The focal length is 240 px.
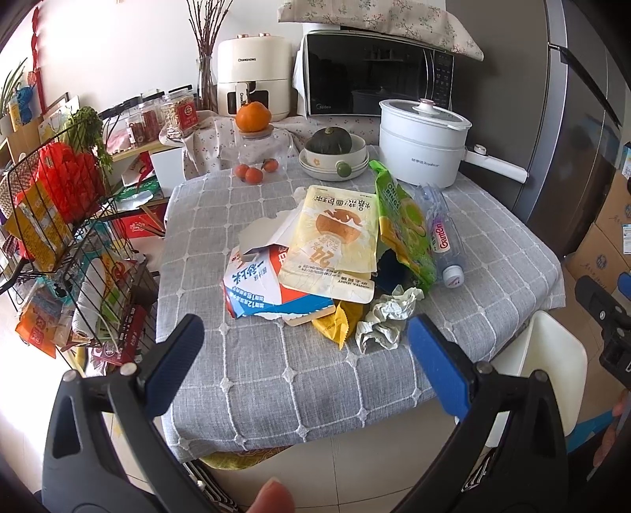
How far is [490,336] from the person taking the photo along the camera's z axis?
0.808 feet

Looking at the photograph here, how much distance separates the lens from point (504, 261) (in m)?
0.339

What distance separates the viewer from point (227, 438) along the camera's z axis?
19.2cm

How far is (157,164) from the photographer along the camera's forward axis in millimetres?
663

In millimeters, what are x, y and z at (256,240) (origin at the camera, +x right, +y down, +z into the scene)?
(-60, -10, 293)

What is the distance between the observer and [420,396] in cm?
23.0

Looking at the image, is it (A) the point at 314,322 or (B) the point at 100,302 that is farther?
(B) the point at 100,302

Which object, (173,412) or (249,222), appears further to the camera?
(249,222)

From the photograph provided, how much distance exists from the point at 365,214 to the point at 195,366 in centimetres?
27.0

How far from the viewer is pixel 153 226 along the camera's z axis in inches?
32.50

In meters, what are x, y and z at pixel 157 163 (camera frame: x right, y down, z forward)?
(-0.490, -0.281, 0.661)

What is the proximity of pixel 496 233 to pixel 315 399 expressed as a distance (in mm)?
474

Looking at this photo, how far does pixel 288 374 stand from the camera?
0.767 feet

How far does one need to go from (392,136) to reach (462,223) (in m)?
0.247

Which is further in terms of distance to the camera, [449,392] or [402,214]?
[402,214]

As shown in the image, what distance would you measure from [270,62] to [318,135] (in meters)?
0.304

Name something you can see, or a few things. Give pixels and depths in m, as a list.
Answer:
- grey checked tablecloth (276,375): 0.234 m
- empty plastic bottle (441,233): 0.322 m
- air fryer (252,75): 0.558 m
- crumpled tissue (386,315): 0.240 m
- yellow wrapper (335,323): 0.254 m
- yellow bread bag (335,240): 0.260 m

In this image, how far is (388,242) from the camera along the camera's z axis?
0.238 meters
